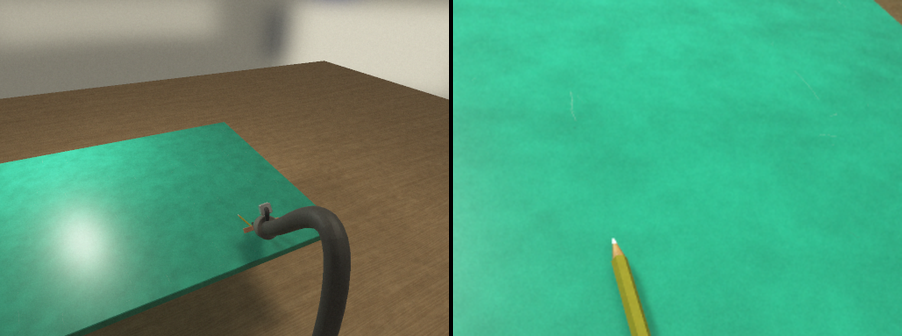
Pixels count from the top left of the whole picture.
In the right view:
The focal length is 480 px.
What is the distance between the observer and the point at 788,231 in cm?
24.6

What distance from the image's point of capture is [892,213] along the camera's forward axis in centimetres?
26.6

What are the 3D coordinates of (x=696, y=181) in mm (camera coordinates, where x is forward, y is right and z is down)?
(273, 11, 8)

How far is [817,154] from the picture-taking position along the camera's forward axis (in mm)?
307

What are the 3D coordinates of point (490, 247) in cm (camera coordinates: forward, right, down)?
(21.9, -8.3, 3.6)

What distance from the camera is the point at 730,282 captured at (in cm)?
21.5

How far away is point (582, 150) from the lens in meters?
0.28

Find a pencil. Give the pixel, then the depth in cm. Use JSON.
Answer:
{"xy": [641, 335], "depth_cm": 18.1}

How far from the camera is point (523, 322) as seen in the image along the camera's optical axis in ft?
0.62

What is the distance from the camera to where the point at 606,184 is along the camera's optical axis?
263mm

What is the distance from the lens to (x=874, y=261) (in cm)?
23.3
